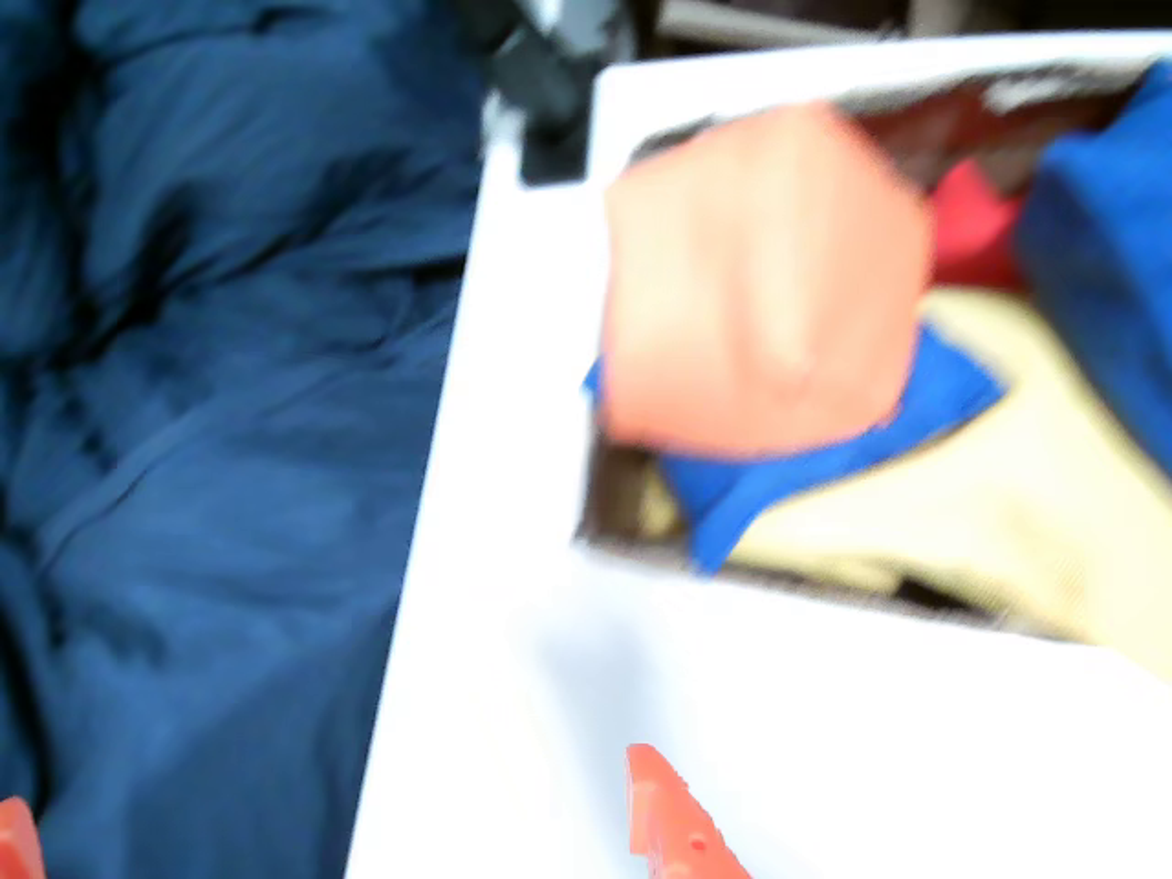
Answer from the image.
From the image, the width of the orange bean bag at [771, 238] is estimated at 6.9 cm.
